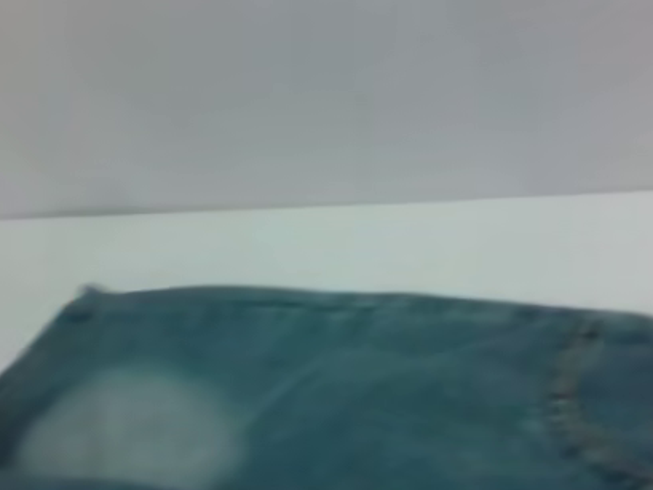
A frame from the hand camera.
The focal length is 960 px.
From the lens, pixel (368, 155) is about 519 millimetres away.
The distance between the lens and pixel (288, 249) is 546 millimetres.
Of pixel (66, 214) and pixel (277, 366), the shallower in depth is pixel (277, 366).
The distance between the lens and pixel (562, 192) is 467 millimetres.
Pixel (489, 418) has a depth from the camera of 357 millimetres.
